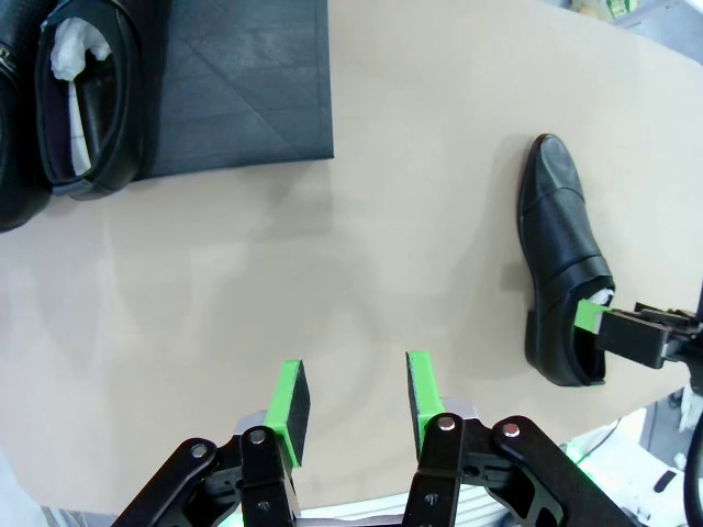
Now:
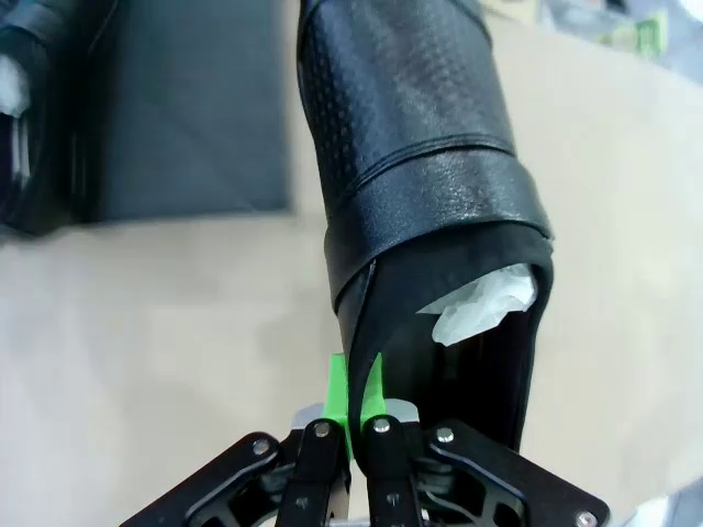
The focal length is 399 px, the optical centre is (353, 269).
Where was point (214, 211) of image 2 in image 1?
[264, 159]
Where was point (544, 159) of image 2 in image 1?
[528, 110]
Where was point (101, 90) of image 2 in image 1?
[150, 55]
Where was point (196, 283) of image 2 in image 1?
[236, 226]
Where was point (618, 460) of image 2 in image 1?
hidden
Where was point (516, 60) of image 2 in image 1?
[503, 25]
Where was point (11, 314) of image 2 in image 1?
[45, 278]
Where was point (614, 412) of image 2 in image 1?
hidden
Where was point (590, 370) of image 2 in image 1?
hidden
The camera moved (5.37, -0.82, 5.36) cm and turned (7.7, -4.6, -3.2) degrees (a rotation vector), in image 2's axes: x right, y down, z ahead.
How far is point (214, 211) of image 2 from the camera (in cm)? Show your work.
Match in image 1: (264, 159)
Lens distortion: small
Corrected for the turn = (264, 159) rotated by (-7.7, 4.6, 3.2) degrees = (304, 212)
Parallax in x = 304 − 214 = 90 px
Pixels from centre = 304 − 353 = -49 px
Depth = (focal length × move right − pixels from centre × move ahead) / parallax = (399 × 5.37 − (-49) × 5.36) / 90 = (2142.63 − (-262.64)) / 90 = 2405.27 / 90 = 26.7 cm
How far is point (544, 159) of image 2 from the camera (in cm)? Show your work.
Match in image 1: (528, 110)
Lens distortion: too large to triangulate
Depth ≈ 34.8 cm
